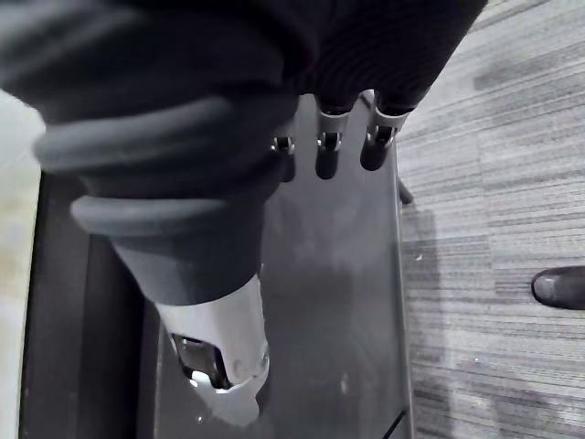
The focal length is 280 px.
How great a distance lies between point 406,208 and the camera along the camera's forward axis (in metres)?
0.636

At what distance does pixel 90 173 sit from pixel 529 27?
811 millimetres

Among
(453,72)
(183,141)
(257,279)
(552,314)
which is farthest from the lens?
(453,72)

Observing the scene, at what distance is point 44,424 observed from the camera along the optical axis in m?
0.084

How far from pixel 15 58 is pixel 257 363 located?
0.081m

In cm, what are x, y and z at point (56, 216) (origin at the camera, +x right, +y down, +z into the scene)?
(-7.4, -0.4, 8.9)

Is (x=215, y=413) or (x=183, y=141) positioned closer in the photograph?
(x=183, y=141)

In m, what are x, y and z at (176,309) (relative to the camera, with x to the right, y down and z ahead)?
(-0.025, 0.018, 0.064)

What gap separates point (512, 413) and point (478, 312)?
176 mm

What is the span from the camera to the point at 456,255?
560 millimetres

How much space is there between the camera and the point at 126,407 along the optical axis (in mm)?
112

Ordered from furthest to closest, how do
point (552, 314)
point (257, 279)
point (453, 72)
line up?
point (453, 72) → point (552, 314) → point (257, 279)

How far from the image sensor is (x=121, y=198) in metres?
0.053

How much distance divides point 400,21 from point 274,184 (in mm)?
40

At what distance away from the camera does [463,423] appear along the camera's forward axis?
52.1 centimetres

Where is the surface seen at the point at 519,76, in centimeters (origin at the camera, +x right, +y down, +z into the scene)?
(45.8, -29.9, 53.5)

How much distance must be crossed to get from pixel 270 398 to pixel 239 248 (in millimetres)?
174

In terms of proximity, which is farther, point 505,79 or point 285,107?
point 505,79

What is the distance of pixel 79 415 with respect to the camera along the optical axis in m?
0.093

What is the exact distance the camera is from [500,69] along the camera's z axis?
0.557 meters

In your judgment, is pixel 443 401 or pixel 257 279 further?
pixel 443 401

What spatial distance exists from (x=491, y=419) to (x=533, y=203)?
398 mm

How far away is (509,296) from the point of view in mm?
500
